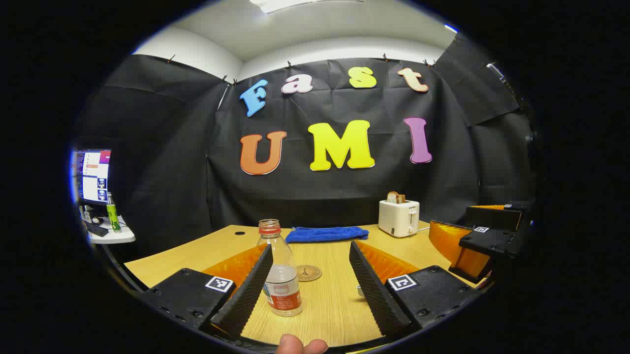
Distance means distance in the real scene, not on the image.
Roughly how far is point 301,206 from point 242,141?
56.1 cm

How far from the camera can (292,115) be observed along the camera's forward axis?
86.4 centimetres

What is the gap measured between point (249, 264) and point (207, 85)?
4.908 ft

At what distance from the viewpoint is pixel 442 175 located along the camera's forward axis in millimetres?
660

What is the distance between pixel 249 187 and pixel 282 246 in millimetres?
675

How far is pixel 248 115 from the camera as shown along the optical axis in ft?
3.130

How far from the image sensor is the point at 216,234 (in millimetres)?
576

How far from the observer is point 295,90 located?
0.910 meters

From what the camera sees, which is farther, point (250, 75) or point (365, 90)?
point (250, 75)

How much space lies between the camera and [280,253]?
0.173m

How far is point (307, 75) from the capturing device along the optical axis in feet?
2.994

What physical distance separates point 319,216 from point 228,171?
1.915 ft

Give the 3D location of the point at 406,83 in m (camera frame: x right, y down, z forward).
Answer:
(0.628, -0.746, 0.732)

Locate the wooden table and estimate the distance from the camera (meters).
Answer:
[197,248], 0.400 meters

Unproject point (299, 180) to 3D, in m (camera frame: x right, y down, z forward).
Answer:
(-0.074, 0.004, 0.761)

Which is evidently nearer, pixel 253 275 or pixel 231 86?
pixel 253 275

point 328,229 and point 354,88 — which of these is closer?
point 328,229

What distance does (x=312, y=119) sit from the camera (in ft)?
2.718
